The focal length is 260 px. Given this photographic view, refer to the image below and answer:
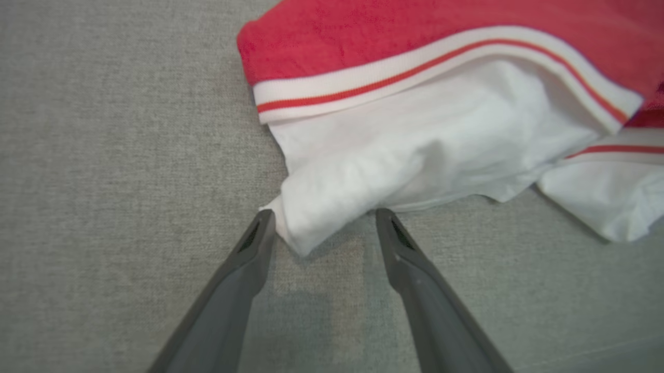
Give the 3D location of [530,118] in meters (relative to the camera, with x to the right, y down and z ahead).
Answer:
(0.064, -0.020, 0.080)

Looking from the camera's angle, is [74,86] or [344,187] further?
[74,86]

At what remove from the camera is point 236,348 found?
0.07m

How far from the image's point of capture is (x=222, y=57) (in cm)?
12.5

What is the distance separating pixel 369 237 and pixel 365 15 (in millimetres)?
91

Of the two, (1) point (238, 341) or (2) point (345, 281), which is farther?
(2) point (345, 281)

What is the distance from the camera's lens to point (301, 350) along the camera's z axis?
9.7 cm

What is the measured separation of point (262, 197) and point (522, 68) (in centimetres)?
10.4

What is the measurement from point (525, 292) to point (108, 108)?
0.21 meters

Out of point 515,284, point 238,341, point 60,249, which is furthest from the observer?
point 515,284

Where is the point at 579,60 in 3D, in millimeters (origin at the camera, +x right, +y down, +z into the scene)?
(84, -41, 81)

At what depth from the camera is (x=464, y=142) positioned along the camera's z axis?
75mm

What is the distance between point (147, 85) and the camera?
115mm

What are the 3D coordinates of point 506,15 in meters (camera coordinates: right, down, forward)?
(0.062, -0.058, 0.086)

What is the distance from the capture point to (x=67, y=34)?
0.12m

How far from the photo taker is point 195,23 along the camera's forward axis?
0.13 m

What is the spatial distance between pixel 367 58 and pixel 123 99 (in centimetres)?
10.8

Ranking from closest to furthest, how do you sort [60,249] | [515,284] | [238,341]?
1. [238,341]
2. [60,249]
3. [515,284]

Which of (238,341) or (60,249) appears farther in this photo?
(60,249)

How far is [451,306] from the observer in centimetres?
6.1

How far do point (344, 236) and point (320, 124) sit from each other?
0.05 metres

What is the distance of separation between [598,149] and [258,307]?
0.17 metres

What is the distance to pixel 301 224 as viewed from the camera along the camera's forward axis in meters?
0.09
